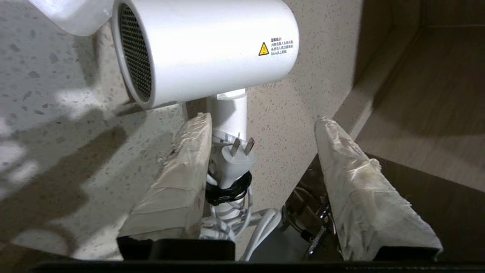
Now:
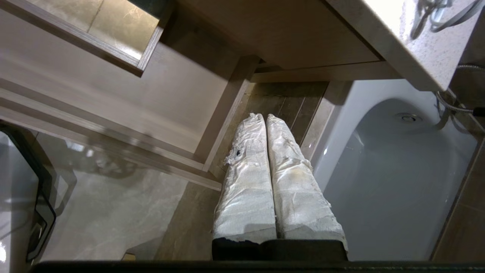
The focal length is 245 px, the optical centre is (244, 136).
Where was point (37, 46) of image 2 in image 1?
out of view
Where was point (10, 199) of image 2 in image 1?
out of view
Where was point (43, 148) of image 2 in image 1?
out of view
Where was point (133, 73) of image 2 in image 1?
out of view
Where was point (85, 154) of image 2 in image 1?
out of view
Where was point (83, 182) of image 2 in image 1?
out of view
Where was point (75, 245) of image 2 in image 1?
out of view
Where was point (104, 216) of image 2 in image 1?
out of view
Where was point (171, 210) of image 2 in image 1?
out of view
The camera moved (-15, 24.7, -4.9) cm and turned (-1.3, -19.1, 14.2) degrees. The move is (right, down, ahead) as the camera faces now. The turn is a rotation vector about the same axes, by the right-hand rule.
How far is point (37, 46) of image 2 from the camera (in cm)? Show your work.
Match in image 1: out of view, so can't triangulate
Estimated depth ≈ 54.7 cm
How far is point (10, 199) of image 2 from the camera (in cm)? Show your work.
Match in image 1: out of view, so can't triangulate
Estimated depth ≈ 60.2 cm
